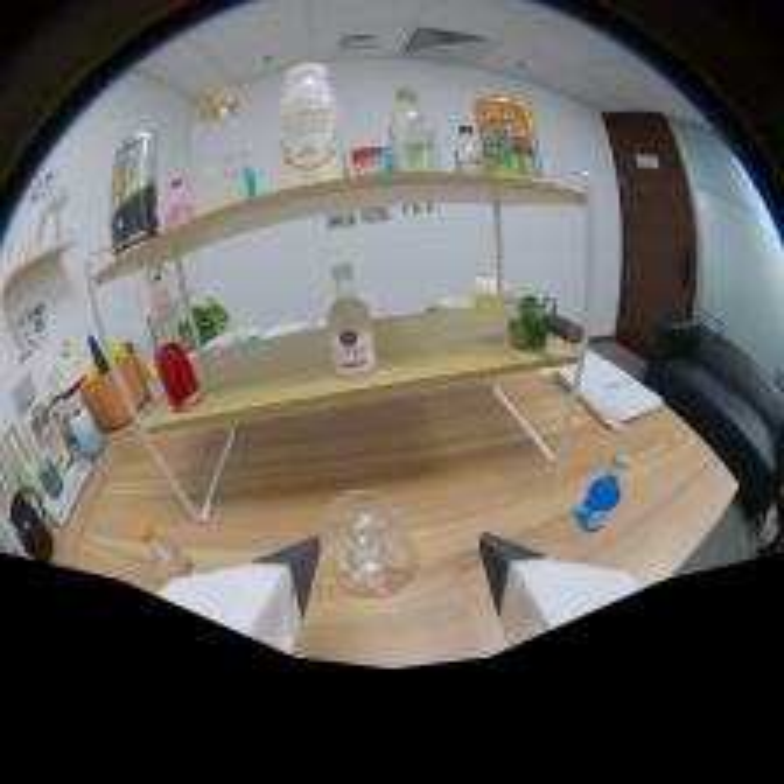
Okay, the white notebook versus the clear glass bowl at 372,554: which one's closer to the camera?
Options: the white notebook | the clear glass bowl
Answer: the clear glass bowl
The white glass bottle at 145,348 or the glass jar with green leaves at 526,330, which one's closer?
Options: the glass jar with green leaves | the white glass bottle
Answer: the glass jar with green leaves
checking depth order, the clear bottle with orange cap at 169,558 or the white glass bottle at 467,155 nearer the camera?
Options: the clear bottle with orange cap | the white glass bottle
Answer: the clear bottle with orange cap
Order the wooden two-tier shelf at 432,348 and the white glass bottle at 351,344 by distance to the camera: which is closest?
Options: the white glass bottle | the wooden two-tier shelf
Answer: the white glass bottle
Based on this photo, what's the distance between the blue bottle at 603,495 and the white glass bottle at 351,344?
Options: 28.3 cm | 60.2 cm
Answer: 28.3 cm
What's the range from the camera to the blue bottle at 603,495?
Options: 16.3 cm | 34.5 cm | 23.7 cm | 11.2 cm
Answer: 23.7 cm
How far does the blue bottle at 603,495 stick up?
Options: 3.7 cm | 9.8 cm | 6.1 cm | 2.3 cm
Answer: 9.8 cm
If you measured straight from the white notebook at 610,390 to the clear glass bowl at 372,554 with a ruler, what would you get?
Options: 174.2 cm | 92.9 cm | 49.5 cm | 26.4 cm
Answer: 49.5 cm
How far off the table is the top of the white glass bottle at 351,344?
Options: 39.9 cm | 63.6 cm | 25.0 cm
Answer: 25.0 cm
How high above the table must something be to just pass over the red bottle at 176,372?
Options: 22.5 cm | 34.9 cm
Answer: 22.5 cm
